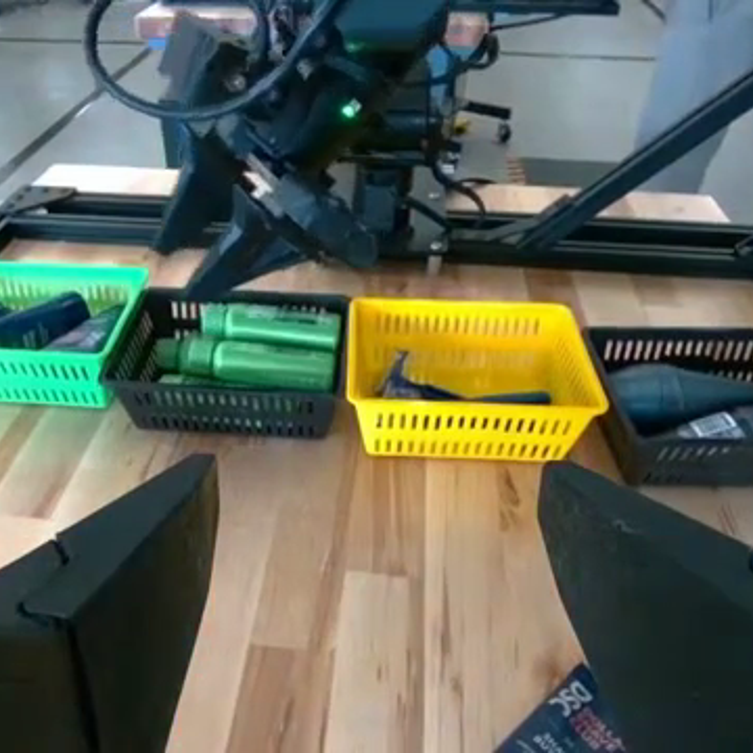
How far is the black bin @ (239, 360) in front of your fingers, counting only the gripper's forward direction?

32.8 cm.

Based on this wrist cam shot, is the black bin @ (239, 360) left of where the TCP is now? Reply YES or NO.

YES.

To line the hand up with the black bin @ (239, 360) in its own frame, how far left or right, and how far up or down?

Left 6.5 cm, then down 8.4 cm.

